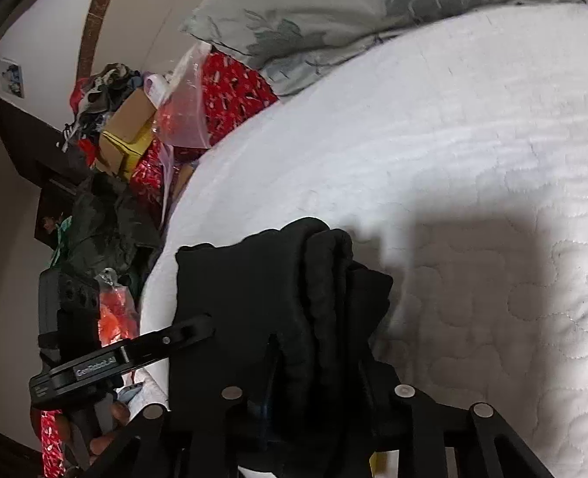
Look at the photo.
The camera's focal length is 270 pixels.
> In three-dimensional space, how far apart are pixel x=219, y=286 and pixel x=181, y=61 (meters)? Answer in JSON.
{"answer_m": 0.800}
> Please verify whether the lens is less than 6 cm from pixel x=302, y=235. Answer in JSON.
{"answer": false}
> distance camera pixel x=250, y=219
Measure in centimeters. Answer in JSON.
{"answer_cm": 28.3}
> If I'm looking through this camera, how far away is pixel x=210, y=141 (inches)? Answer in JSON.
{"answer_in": 28.6}
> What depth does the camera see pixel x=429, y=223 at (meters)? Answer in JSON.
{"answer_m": 0.132}
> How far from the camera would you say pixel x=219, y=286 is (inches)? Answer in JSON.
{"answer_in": 7.4}
